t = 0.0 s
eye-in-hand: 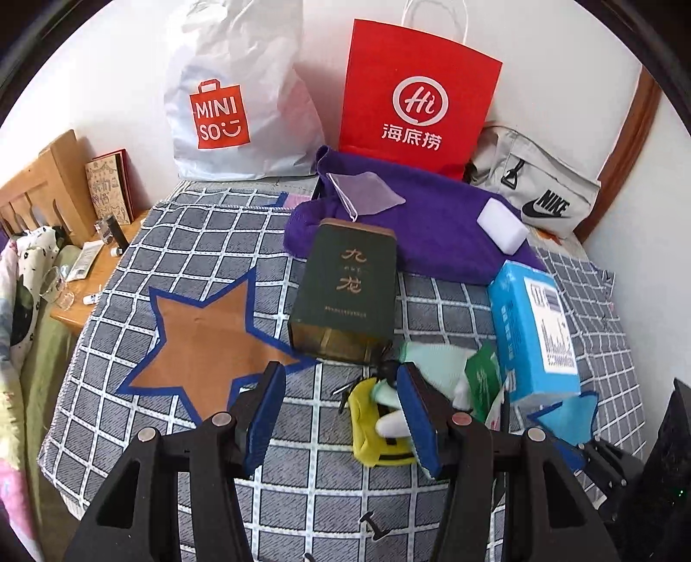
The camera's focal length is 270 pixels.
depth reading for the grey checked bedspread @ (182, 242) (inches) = 12
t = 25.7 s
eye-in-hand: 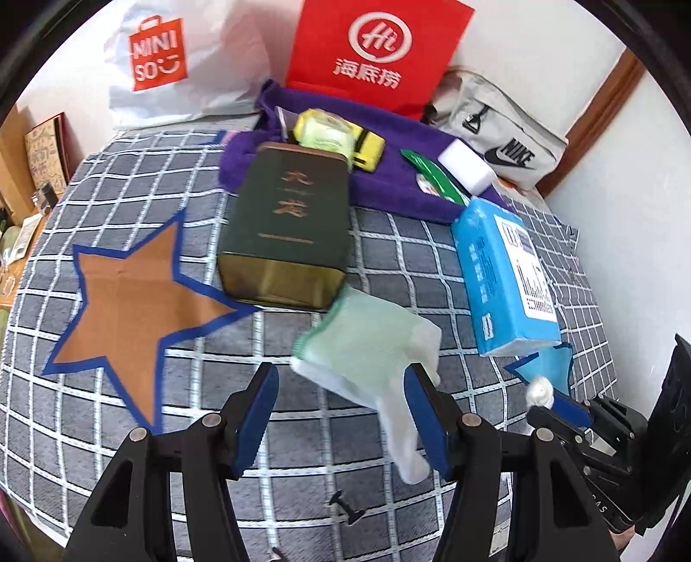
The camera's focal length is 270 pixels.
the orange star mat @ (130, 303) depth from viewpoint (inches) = 6
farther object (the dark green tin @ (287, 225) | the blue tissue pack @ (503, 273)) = blue tissue pack
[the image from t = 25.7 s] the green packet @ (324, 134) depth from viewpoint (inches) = 9
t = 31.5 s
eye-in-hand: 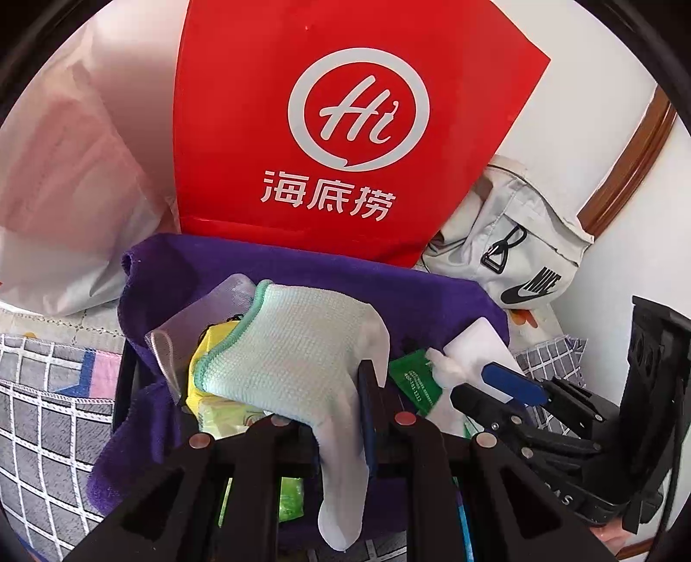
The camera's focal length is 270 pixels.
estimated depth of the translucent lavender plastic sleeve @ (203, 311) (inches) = 7
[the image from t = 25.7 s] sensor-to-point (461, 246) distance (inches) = 11
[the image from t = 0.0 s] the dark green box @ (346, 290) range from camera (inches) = 8
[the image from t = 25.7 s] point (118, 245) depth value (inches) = 7
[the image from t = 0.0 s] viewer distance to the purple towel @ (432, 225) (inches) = 14
